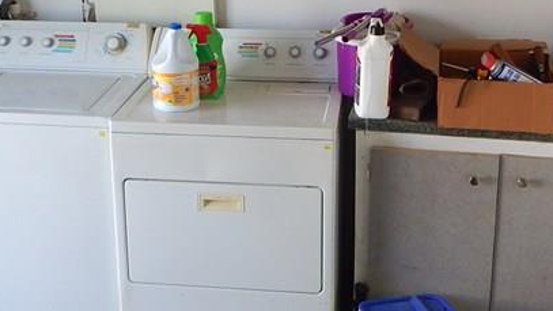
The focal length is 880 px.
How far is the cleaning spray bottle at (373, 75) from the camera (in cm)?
286.3
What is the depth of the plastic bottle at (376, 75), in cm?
286.3
